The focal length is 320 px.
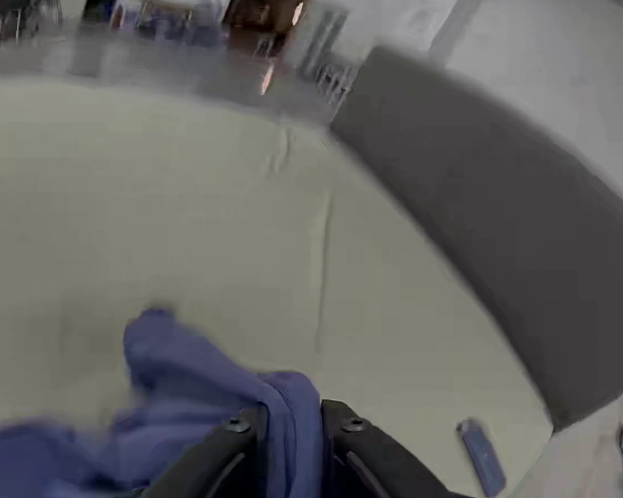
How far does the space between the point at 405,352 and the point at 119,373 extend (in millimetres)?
470

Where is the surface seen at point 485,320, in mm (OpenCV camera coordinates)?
(484, 190, 785)

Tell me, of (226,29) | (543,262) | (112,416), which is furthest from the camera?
(226,29)

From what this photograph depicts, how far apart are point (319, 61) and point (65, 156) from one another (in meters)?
6.471

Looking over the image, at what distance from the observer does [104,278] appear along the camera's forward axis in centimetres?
38.6

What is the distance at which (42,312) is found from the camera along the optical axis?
0.301m

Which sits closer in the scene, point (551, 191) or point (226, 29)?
point (551, 191)

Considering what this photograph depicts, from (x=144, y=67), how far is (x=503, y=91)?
651.9 cm

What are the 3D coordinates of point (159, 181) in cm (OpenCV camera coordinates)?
(-31.5, -14.6, 60.7)

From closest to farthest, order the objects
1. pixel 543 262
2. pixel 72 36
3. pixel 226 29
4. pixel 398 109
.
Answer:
1. pixel 543 262
2. pixel 398 109
3. pixel 72 36
4. pixel 226 29

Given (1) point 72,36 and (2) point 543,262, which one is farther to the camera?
(1) point 72,36

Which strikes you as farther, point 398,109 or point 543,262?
point 398,109

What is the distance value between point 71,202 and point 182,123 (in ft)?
1.698

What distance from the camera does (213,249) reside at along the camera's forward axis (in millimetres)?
532

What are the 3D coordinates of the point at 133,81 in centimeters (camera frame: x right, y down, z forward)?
(-163.3, -160.1, 241.0)

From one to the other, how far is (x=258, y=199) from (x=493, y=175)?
26.00 inches

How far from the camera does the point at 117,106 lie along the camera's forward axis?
794 mm

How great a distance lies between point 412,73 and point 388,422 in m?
1.190

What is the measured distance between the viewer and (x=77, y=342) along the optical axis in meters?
0.302

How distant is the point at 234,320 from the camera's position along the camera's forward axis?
17.36 inches

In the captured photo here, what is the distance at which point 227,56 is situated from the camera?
16.459 ft

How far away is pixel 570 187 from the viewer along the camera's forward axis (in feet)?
2.039

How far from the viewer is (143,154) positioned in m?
0.658
